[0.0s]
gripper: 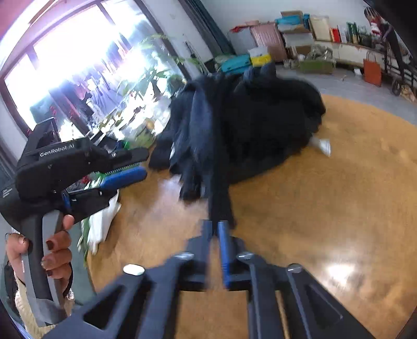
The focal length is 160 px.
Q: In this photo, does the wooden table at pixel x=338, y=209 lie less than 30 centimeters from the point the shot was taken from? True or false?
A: True.
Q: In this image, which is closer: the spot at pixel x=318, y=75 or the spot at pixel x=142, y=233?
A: The spot at pixel x=142, y=233.
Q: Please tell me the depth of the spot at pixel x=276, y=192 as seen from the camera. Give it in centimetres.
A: ~19 centimeters.
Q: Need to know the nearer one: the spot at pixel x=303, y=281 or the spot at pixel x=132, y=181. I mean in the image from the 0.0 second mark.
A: The spot at pixel x=303, y=281.
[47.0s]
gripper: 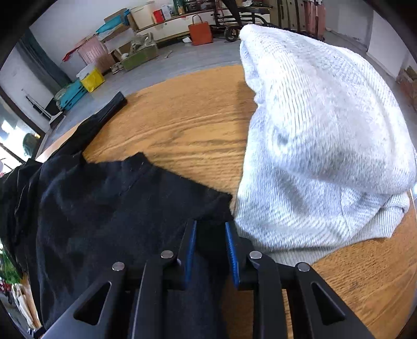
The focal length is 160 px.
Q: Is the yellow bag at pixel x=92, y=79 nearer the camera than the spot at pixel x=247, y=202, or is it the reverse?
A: The spot at pixel x=247, y=202.
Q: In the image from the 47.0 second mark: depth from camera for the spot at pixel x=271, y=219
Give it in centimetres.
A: ~11 centimeters.
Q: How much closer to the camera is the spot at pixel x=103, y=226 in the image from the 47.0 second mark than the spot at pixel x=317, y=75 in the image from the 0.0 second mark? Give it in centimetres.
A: 100 centimeters.
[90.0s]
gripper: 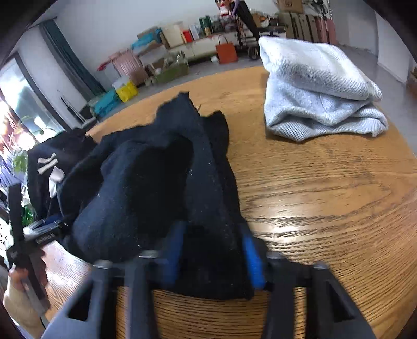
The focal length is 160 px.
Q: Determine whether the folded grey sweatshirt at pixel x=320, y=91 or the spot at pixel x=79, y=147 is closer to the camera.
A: The folded grey sweatshirt at pixel x=320, y=91.
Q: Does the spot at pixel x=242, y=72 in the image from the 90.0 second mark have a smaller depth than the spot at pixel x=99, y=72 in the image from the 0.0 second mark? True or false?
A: True.
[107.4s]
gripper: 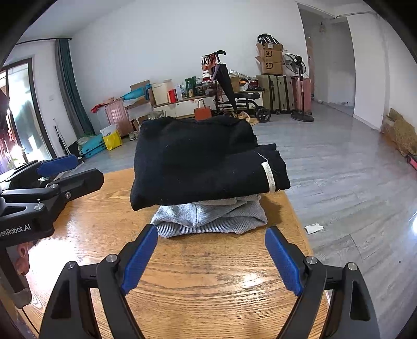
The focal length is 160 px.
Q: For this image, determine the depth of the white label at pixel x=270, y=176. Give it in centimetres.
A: ~25 centimeters.
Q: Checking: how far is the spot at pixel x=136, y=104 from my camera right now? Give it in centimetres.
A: ~184 centimeters.
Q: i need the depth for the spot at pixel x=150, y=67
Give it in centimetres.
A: ~196 centimeters.
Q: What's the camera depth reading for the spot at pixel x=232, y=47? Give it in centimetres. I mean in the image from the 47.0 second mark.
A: ~111 centimeters.
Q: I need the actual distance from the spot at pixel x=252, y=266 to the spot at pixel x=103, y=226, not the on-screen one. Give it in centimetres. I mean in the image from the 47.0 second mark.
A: ~16 centimeters.
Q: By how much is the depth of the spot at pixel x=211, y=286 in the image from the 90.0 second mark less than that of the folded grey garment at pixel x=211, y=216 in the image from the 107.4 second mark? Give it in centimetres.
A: 20 centimeters.
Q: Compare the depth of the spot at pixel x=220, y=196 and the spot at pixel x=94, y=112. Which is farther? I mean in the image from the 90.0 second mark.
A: The spot at pixel x=94, y=112.
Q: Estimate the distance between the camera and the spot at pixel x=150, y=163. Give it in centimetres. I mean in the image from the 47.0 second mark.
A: ~17 centimeters.
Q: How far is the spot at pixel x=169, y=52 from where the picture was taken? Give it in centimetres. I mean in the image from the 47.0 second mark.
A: ~130 centimeters.
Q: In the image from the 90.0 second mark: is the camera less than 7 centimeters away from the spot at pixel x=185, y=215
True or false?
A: False.
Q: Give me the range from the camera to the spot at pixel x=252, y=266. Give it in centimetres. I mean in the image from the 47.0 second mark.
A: ~7 centimeters.
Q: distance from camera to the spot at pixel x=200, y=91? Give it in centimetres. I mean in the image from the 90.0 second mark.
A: ~35 centimeters.
